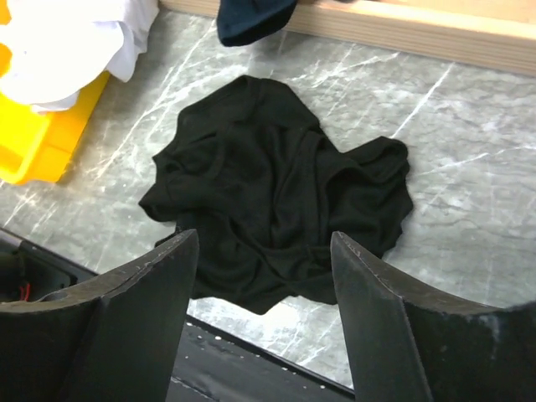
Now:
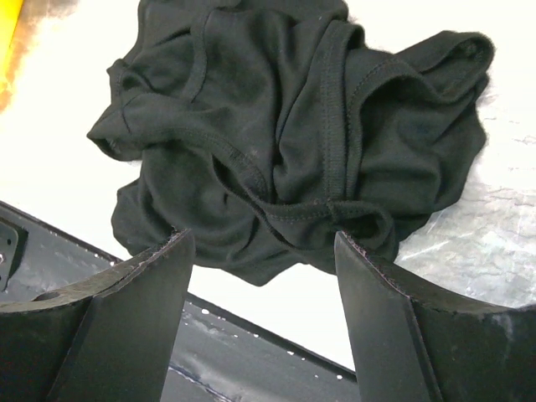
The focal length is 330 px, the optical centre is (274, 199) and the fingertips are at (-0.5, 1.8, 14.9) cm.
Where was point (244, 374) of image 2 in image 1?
[247, 390]
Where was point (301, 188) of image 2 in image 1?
[290, 238]
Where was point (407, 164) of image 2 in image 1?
[358, 222]
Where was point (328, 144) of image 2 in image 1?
[307, 209]
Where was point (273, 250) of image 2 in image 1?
[271, 284]
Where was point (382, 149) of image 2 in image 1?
[342, 212]
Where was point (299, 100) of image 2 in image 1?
[288, 180]
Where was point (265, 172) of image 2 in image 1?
[265, 227]
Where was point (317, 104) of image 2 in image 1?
[299, 183]
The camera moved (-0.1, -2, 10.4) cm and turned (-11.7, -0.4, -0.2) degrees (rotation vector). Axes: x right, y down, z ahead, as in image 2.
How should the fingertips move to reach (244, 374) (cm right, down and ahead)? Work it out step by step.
In image 1: (247, 390)
Lens distortion: small
Corrected for the turn = (247, 390) rotated by (11.7, 0.4, 0.2) degrees = (251, 308)
Parallax in y = 308 - 374 = -66 px
Pixels from centre = 308 - 199 = 109 px
Depth = (focal length * move down - pixels from centre * move ahead) / parallax = (330 * (-2) - 109 * 10.4) / (-66) = (-660 - 1133.6) / (-66) = -1793.6 / (-66) = 27.2 cm
Right of the camera = (x - centre x) * depth / focal length = (244 - 274) * 27.2 / 330 = -2.5 cm
Down from the camera = (y - centre y) * depth / focal length = (374 - 199) * 27.2 / 330 = 14.4 cm
From the fingertips = (right, down, depth) - fingertips = (-2.5, 14.4, 27.2) - (-0.5, 1.8, 14.9) = (-2.0, 12.6, 12.3) cm
Between the fingers? no
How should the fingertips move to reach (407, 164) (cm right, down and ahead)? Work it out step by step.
In image 1: (358, 222)
Lens distortion: small
Corrected for the turn = (358, 222) rotated by (11.7, 0.4, 0.2) degrees = (361, 155)
Parallax in x = 361 - 407 = -46 px
Pixels from centre = 361 - 274 = 87 px
Depth = (focal length * move right - pixels from centre * move ahead) / parallax = (330 * (-0.1) - 87 * 10.4) / (-46) = (-33 - 904.8) / (-46) = -937.8 / (-46) = 20.4 cm
Right of the camera = (x - centre x) * depth / focal length = (407 - 274) * 20.4 / 330 = 8.2 cm
Down from the camera = (y - centre y) * depth / focal length = (164 - 199) * 20.4 / 330 = -2.2 cm
From the fingertips = (right, down, depth) - fingertips = (8.2, -2.2, 20.4) - (-0.5, 1.8, 14.9) = (8.7, -4.0, 5.5) cm
Between the fingers? no
